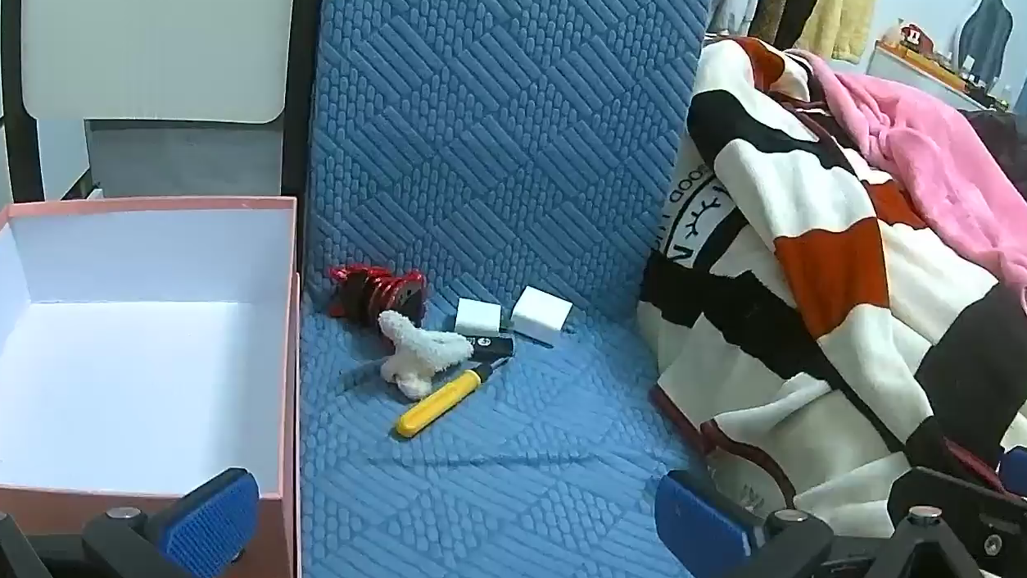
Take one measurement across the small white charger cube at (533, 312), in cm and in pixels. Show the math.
True size ≈ 5.1 cm
Edge pixels: (516, 305), (563, 325)
Apparent size = √((563 − 516)² + (325 − 305)²) = 51 px
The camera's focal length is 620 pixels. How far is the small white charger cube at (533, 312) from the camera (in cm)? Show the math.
Depth = focal length × true size ÷ apparent size = 620 × 5.1 ÷ 51 = 62.0 cm
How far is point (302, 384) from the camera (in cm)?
52.4
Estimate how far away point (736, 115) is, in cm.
56.2
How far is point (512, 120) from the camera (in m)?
0.549
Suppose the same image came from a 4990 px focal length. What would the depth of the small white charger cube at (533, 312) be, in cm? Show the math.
Depth = focal length × true size ÷ apparent size = 4990 × 5.1 ÷ 51 = 499.0 cm
